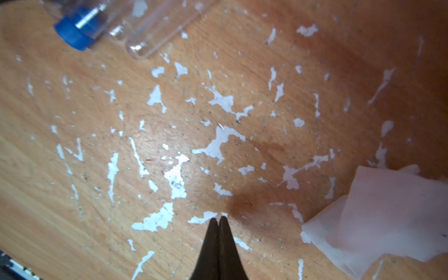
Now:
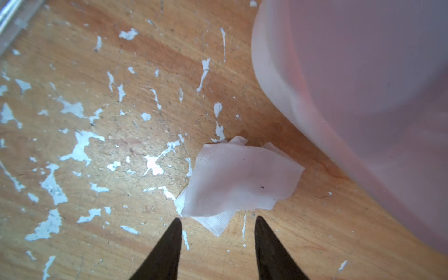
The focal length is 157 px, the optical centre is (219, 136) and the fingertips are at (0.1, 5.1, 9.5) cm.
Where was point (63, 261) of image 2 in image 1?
[160, 259]
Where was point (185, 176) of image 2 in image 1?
[323, 198]
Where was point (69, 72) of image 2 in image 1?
[231, 63]
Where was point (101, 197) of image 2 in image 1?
[221, 201]
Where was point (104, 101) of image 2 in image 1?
[258, 98]
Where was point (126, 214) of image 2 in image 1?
[242, 225]
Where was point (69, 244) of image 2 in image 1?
[172, 243]
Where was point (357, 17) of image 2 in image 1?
out of view
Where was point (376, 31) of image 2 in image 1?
out of view
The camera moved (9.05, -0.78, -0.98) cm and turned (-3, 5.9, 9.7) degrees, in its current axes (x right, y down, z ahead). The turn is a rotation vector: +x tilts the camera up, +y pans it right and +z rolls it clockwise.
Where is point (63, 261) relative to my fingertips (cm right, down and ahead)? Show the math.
Match in image 1: (160, 259)
Lens distortion: small
With the camera's turn undone = (160, 259) rotated by (3, -5.9, -9.7) degrees = (165, 260)
Shift in x = 165 - 63 = 102 px
Pixels from centre = 165 - 219 = -54 px
Depth = (focal length × move right - pixels from centre × move ahead) / shift = (157 × 9.05 - (-54) × (-0.98)) / 102 = (1420.85 - 52.92) / 102 = 1367.93 / 102 = 13.4 cm
Right of the camera ≈ -13.3 cm
Down from the camera ≈ 10.0 cm
Offset = (right, down, depth) - fingertips = (-13.3, 10.0, 13.4) - (0.1, 5.1, 9.5) = (-13.4, 4.9, 3.9) cm
Between the fingers? no
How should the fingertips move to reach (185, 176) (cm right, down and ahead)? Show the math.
Match in image 1: (323, 198)
Lens distortion: small
With the camera's turn undone = (323, 198) rotated by (3, -5.9, -9.7) degrees = (307, 170)
Shift in x = 307 - 185 = 122 px
Pixels from centre = 307 - 219 = 88 px
Depth = (focal length × move right - pixels from centre × move ahead) / shift = (157 × 9.05 - 88 × (-0.98)) / 122 = (1420.85 - (-86.24)) / 122 = 1507.09 / 122 = 12.4 cm
Right of the camera ≈ -2.6 cm
Down from the camera ≈ 3.0 cm
Offset = (right, down, depth) - fingertips = (-2.6, 3.0, 12.4) - (0.1, 5.1, 9.5) = (-2.7, -2.1, 2.9) cm
Between the fingers? no
